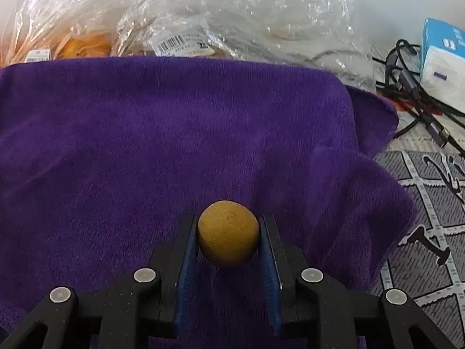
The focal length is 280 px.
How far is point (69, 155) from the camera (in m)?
0.184
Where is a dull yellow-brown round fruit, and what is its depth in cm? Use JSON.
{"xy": [228, 234], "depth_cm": 10.2}
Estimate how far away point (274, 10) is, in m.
0.259
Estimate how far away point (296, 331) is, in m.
0.063
